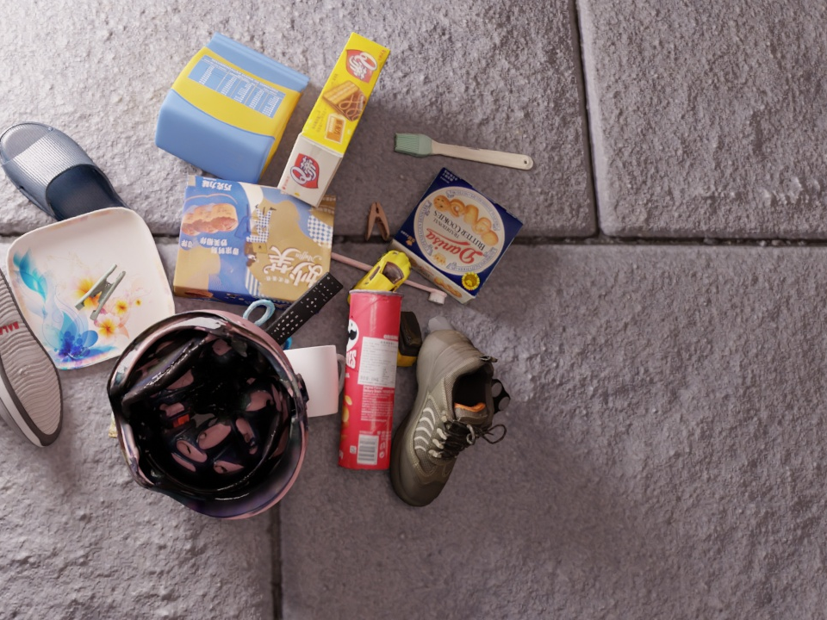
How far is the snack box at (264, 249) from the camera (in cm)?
106.8
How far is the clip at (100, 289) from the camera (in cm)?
100.4
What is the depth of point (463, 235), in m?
1.110
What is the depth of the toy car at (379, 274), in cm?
109.6
